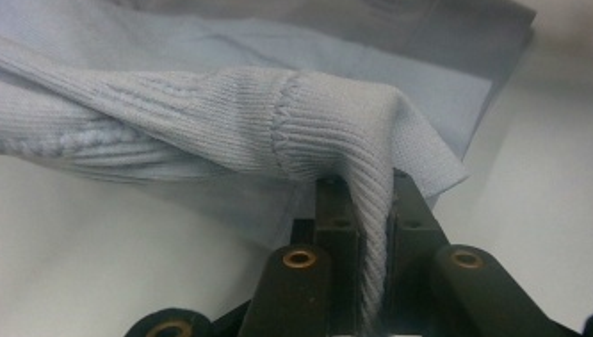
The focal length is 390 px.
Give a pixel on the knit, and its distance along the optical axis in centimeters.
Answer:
(214, 123), 12.0 centimeters

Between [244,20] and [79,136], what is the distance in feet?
0.440

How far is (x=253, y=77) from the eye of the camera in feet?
0.367

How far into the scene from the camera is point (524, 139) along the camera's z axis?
0.196 metres

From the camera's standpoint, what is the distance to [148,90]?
12.3 centimetres

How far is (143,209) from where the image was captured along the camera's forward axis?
0.655 ft

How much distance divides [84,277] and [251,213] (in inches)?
3.30

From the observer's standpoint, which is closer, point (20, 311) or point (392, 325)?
point (392, 325)

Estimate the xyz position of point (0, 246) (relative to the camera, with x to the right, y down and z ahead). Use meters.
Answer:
(-0.145, 0.039, 0.198)

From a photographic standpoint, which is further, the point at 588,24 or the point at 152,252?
the point at 588,24

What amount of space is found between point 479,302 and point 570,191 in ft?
0.533

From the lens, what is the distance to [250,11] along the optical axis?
0.785ft

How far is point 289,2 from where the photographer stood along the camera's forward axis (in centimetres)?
23.9

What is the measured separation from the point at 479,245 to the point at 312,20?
15.6 cm

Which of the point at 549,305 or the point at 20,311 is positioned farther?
the point at 20,311

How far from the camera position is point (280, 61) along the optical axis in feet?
0.721

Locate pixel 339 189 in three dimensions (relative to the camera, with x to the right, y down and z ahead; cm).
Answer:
(1.1, 0.6, 10.1)

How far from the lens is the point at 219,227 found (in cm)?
19.1
